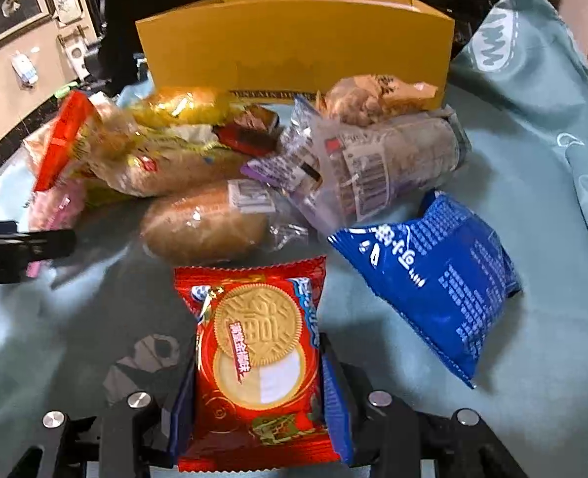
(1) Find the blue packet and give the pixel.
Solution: (432, 273)
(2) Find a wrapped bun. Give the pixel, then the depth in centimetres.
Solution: (210, 224), 14.5 cm
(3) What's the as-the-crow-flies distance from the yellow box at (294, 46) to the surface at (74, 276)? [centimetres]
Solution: roughly 27.3 cm
